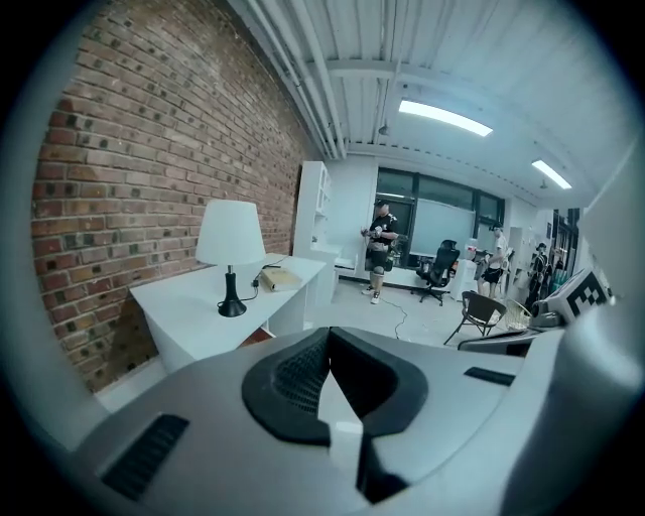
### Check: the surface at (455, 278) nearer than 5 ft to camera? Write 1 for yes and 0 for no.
0

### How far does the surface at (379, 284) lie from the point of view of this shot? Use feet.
7.7

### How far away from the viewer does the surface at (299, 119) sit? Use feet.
5.0

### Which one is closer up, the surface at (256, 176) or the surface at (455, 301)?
surface at (256, 176)

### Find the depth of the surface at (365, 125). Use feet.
6.8

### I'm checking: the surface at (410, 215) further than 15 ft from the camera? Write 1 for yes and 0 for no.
0

